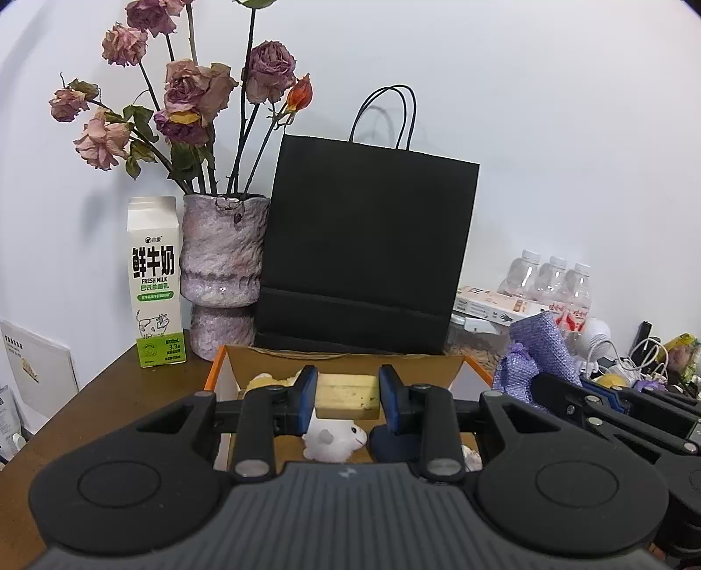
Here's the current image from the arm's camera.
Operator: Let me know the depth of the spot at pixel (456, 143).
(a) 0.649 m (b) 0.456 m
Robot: (b)
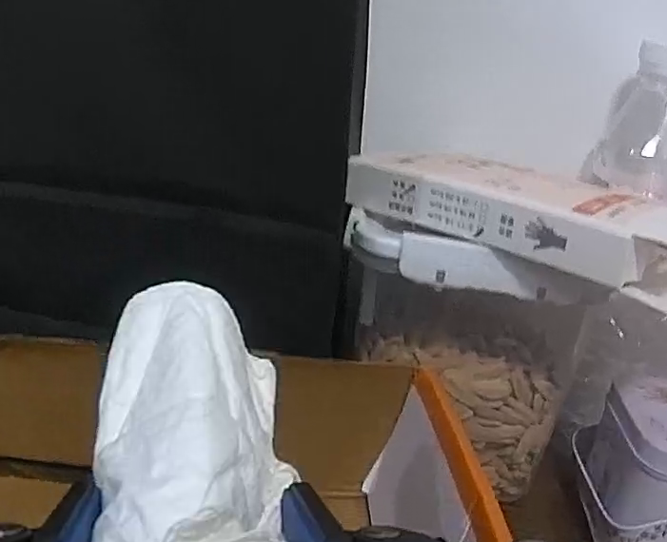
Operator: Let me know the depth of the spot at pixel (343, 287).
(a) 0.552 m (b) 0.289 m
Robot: (b)
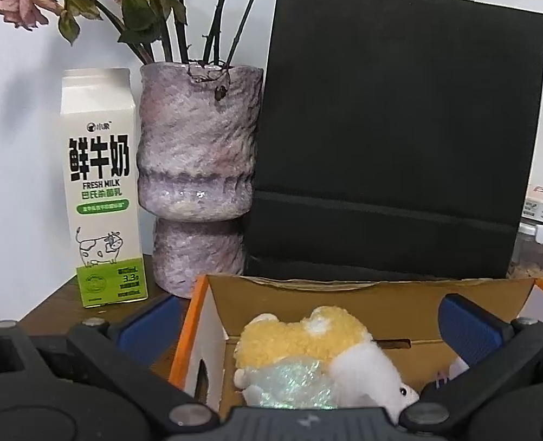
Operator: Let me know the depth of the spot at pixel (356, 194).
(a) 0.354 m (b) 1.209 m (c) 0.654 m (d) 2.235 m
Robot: (a)
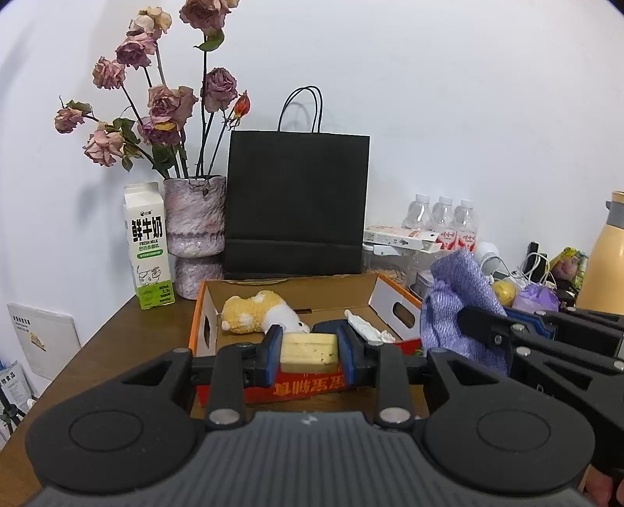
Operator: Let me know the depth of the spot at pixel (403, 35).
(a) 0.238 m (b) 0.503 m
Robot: (b)
